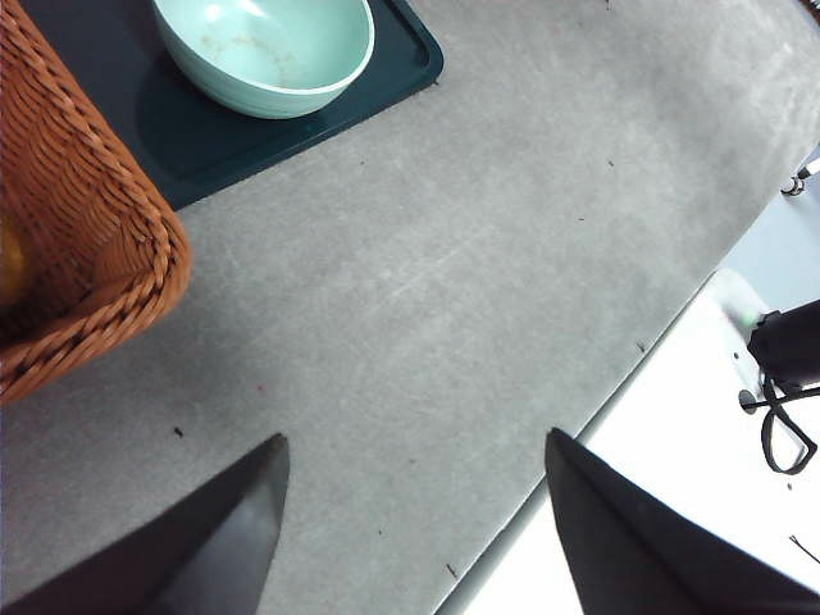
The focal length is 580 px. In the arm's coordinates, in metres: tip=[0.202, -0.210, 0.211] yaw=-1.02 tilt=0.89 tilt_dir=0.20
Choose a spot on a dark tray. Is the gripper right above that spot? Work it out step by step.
Dark tray: at (385, 77)
Going straight down, the gripper lands at: (269, 531)
Error right in the picture ≈ 0.045 m
Error up in the picture ≈ 0.296 m
Picture right, in the arm's axes = (cos(yaw), sin(yaw)) = (cos(-1.02), sin(-1.02)) = (0.523, -0.852)
Picture up, in the arm's axes = (-sin(yaw), cos(yaw)) = (0.852, 0.523)
Move = error right × picture right + error up × picture up = 0.045 × (0.523, -0.852) + 0.296 × (0.852, 0.523) = (0.276, 0.116) m
Goal = tip + move = (0.202, -0.210) + (0.276, 0.116) = (0.478, -0.094) m
Distance to move = √(0.276² + 0.116²) = 0.299 m
Lined up (within 0.02 m)? 0.299 ≥ 0.02, so no
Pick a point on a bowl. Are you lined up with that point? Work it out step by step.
Bowl: at (270, 58)
Going straight down, the gripper lands at: (269, 531)
Error right in the picture ≈ -0.032 m
Error up in the picture ≈ 0.278 m
Picture right, in the arm's axes = (cos(yaw), sin(yaw)) = (cos(-1.02), sin(-1.02)) = (0.523, -0.852)
Picture up, in the arm's axes = (-sin(yaw), cos(yaw)) = (0.852, 0.523)
Move = error right × picture right + error up × picture up = -0.032 × (0.523, -0.852) + 0.278 × (0.852, 0.523) = (0.220, 0.173) m
Goal = tip + move = (0.202, -0.210) + (0.220, 0.173) = (0.422, -0.037) m
Distance to move = √(0.220² + 0.173²) = 0.280 m
Lined up (within 0.02 m)? 0.280 ≥ 0.02, so no
